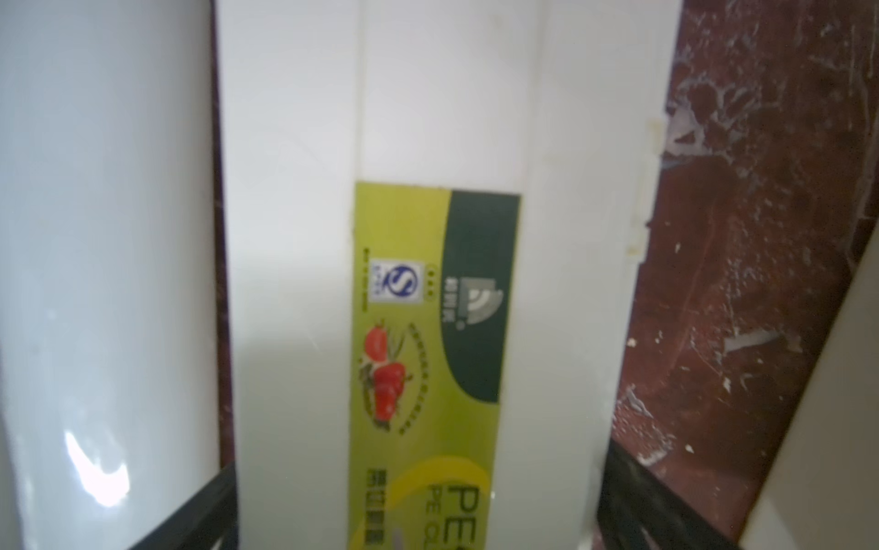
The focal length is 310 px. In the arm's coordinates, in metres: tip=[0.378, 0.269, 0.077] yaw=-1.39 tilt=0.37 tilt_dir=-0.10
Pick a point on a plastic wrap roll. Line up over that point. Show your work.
Plastic wrap roll: at (117, 73)
Going straight down, the gripper lands at: (434, 447)
Gap right in the picture ≈ -0.122 m
Gap up in the picture ≈ 0.119 m
Picture right, in the arm's axes = (cos(yaw), sin(yaw)) = (cos(-1.39), sin(-1.39)) = (0.180, -0.984)
Picture up, in the arm's axes = (-sin(yaw), cos(yaw)) = (0.984, 0.180)
Move = gap right * picture right + gap up * picture up = -0.122 * (0.180, -0.984) + 0.119 * (0.984, 0.180) = (0.095, 0.141) m
Goal = tip + move = (0.378, 0.269) + (0.095, 0.141) = (0.473, 0.410) m
Distance to move = sqrt(0.095^2 + 0.141^2) = 0.170 m
Lined up already (within 0.02 m)? 0.170 >= 0.02, so no
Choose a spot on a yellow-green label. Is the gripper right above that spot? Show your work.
Yellow-green label: at (435, 239)
Going straight down, the gripper lands at: (434, 447)
Gap right in the picture ≈ -0.003 m
Gap up in the picture ≈ 0.060 m
Picture right, in the arm's axes = (cos(yaw), sin(yaw)) = (cos(-1.39), sin(-1.39)) = (0.180, -0.984)
Picture up, in the arm's axes = (-sin(yaw), cos(yaw)) = (0.984, 0.180)
Move = gap right * picture right + gap up * picture up = -0.003 * (0.180, -0.984) + 0.060 * (0.984, 0.180) = (0.058, 0.014) m
Goal = tip + move = (0.378, 0.269) + (0.058, 0.014) = (0.436, 0.283) m
Distance to move = sqrt(0.058^2 + 0.014^2) = 0.060 m
Lined up (within 0.02 m)? 0.060 >= 0.02, so no
